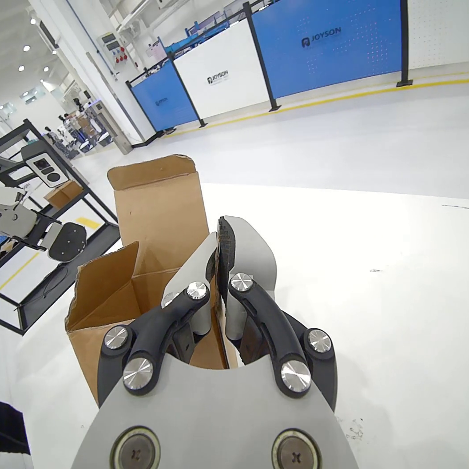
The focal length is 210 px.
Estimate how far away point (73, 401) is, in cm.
29.2
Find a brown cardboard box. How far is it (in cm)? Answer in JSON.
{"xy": [70, 189], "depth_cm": 116.3}
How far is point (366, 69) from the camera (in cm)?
193.9
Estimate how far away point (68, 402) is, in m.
0.29
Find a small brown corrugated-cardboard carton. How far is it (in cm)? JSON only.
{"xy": [163, 225], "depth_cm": 17.2}
